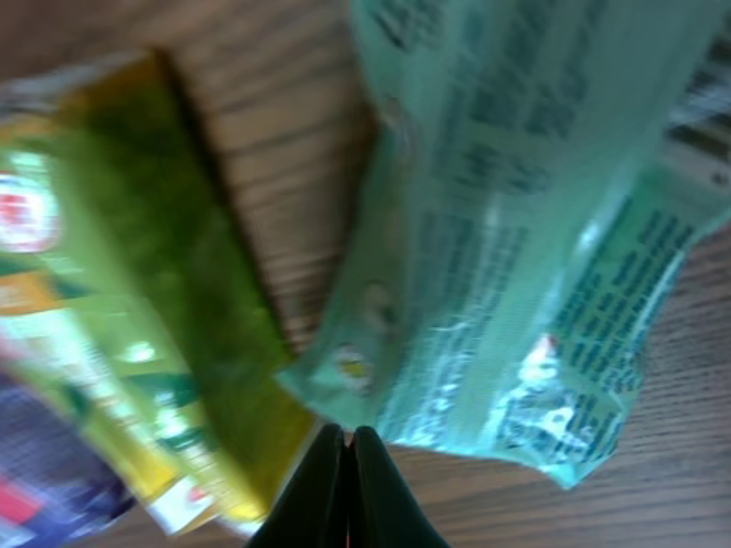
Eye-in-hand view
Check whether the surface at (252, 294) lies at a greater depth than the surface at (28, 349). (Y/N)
Y
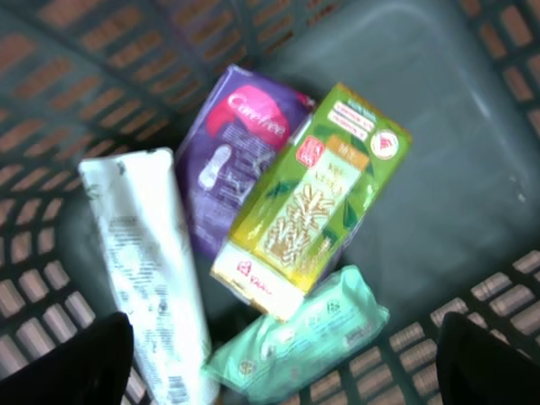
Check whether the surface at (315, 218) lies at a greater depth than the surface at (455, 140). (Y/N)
N
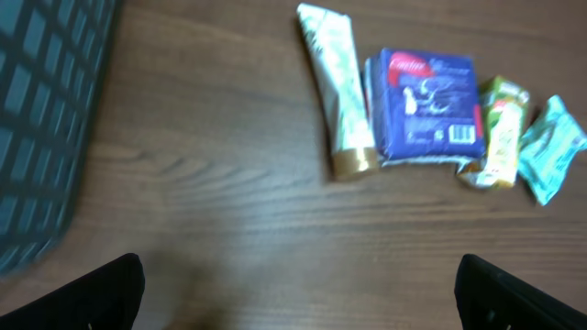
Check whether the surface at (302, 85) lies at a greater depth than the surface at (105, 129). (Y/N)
Y
